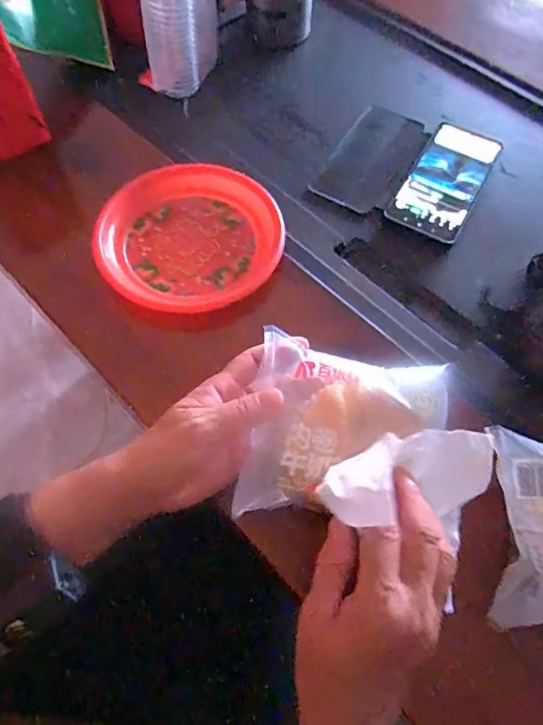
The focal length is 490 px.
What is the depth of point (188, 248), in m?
0.452
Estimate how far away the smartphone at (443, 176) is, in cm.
52.9
